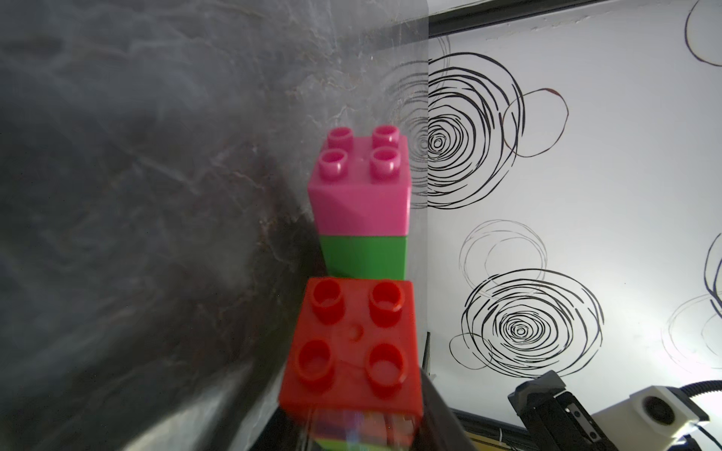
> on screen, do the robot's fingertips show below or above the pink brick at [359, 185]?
below
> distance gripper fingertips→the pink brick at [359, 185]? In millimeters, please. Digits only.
66
